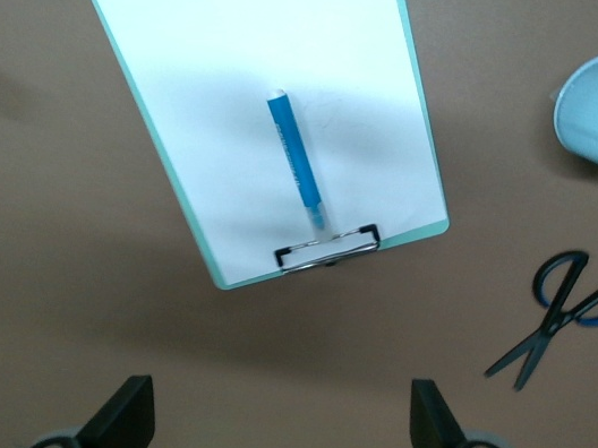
Input: Compare the depth of the point at (571, 433) and the point at (393, 13). Which is farther?
Output: The point at (571, 433).
Input: Between the point at (560, 360) and the point at (572, 17), which is nearer the lens?
Output: The point at (572, 17).
Input: Which lies at the greater depth: the point at (197, 230) or the clipboard near (211, 48)?
Output: The point at (197, 230).
Input: How far does the camera sit from the point at (470, 421)?
Output: Around 47.0cm.
Input: I want to know how far the point at (307, 223) is from the camera.
Output: Around 39.1cm.
